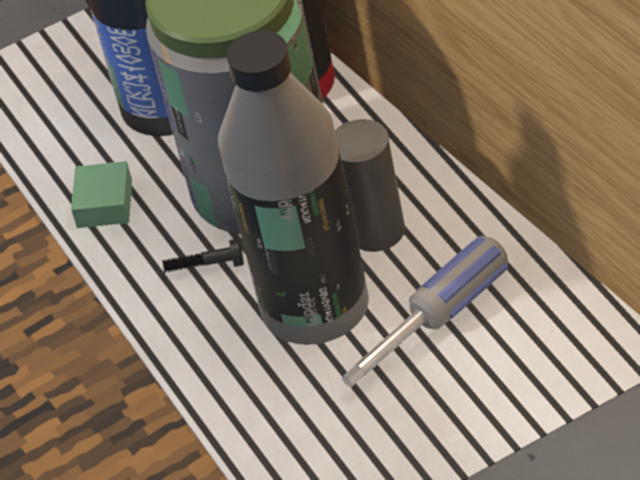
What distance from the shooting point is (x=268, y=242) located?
1.393 meters

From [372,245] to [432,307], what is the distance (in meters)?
0.073

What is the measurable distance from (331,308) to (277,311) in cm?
2.9

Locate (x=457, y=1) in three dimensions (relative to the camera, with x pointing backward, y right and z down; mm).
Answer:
(-1410, 71, -123)

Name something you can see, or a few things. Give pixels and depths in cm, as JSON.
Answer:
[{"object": "screwdriver", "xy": [441, 298], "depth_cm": 142.7}, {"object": "bolt", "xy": [207, 258], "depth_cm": 148.8}]

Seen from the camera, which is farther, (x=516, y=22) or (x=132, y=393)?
(x=132, y=393)

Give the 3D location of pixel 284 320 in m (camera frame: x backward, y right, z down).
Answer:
(-1.438, -0.019, 0.042)

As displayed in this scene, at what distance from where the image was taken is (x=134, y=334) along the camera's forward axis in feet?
4.830

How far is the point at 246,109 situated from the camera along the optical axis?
134.4 cm

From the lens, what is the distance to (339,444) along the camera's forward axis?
1.399 meters

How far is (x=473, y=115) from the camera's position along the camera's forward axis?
147.2 centimetres

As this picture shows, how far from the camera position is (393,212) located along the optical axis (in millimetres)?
1472

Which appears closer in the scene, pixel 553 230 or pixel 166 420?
pixel 553 230

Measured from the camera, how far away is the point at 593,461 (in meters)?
1.368

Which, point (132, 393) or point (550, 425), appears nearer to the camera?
point (550, 425)

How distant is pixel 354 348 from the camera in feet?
4.730

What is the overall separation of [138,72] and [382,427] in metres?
0.269

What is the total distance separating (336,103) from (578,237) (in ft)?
0.647
